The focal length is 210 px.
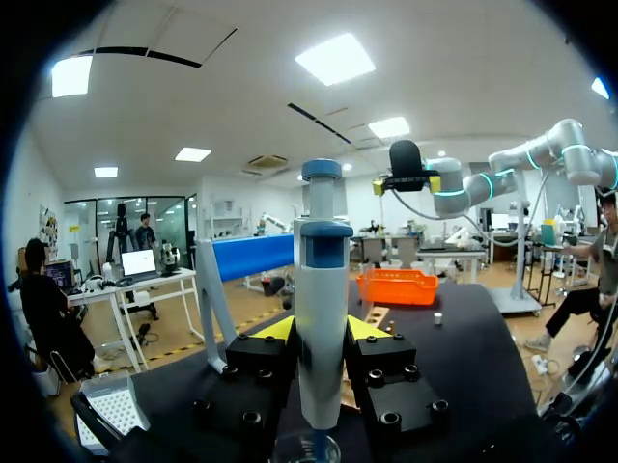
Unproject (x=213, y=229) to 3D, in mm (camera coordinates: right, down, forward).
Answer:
(-2470, -291, 4383)

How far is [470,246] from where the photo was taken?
1580 mm

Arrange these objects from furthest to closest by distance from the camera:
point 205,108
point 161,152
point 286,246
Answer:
point 161,152
point 205,108
point 286,246

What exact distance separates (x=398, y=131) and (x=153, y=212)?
6.103 metres

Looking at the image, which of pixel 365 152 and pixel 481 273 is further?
pixel 365 152

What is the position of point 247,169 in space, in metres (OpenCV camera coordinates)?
(-1.713, -1.739, 4.519)

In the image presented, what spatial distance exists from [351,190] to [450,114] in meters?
3.890

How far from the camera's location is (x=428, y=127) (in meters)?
2.738

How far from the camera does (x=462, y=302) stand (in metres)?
0.553

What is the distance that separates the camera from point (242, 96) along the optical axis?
1829 millimetres

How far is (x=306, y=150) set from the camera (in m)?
3.852

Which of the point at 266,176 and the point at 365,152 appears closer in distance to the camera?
the point at 365,152

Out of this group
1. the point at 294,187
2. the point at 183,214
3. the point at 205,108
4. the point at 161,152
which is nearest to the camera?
the point at 205,108

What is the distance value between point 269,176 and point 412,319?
527.6 centimetres

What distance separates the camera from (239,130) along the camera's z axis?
8.713 feet

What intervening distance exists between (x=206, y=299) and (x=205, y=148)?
12.026 ft

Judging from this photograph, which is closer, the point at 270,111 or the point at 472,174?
the point at 270,111

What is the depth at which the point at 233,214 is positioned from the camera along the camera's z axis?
480.1 centimetres

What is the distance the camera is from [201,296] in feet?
0.992

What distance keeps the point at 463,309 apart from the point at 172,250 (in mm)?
2071

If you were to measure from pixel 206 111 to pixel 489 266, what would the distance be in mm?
5807

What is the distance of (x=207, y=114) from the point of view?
198.6 centimetres

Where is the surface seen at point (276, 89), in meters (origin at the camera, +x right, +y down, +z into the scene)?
(-0.474, -1.711, 1.802)
